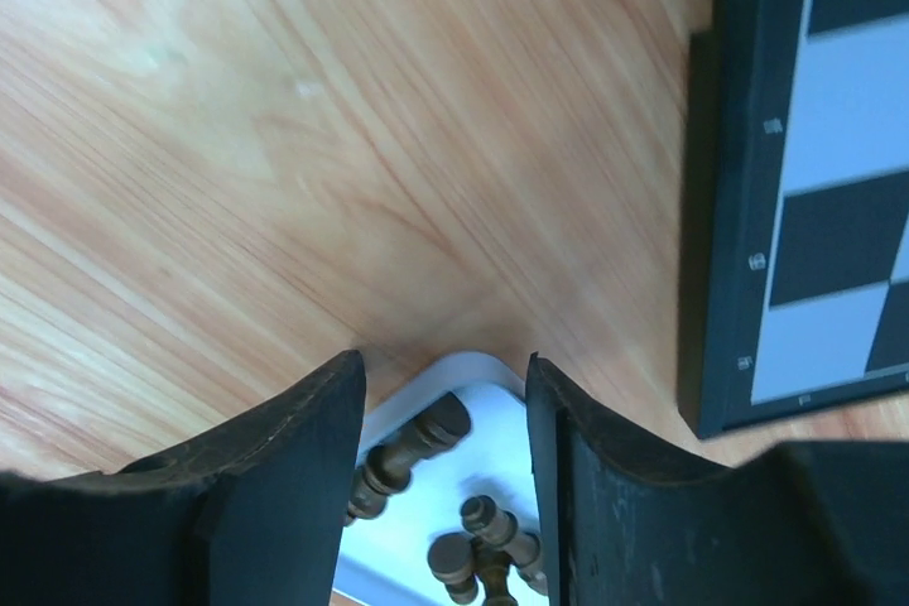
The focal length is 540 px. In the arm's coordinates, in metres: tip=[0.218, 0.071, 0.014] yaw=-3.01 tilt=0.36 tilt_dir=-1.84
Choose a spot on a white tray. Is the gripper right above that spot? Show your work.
White tray: at (381, 568)
Where the gripper would land: (442, 361)
Gap right in the picture ≈ -0.026 m
Gap up in the picture ≈ -0.092 m
Picture right, in the arm's axes = (cos(yaw), sin(yaw)) = (cos(-3.01), sin(-3.01)) = (-0.991, -0.131)
Picture up, in the arm's axes = (-sin(yaw), cos(yaw)) = (0.131, -0.991)
Move = gap right × picture right + gap up × picture up = -0.026 × (-0.991, -0.131) + (-0.092) × (0.131, -0.991) = (0.014, 0.095) m
Goal = tip + move = (0.218, 0.071) + (0.014, 0.095) = (0.232, 0.166) m
Length of the move = √(0.014² + 0.095²) = 0.096 m
Lined up (within 0.02 m)? 0.096 ≥ 0.02, so no
